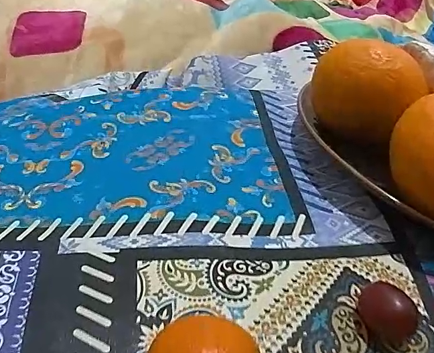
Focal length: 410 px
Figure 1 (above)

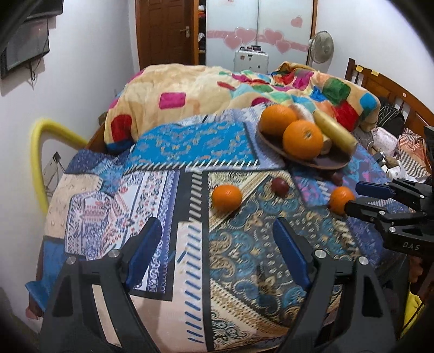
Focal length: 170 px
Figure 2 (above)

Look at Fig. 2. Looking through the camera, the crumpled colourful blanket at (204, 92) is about 52.7 centimeters away.
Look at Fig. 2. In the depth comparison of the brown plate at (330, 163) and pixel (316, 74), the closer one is the brown plate at (330, 163).
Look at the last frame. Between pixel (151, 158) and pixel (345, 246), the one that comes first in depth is pixel (345, 246).
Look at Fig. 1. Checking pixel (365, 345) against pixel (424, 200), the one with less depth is pixel (365, 345).
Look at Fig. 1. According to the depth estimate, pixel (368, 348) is 13.2 centimeters from the camera.
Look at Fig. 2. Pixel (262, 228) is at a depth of 16.7 centimeters.
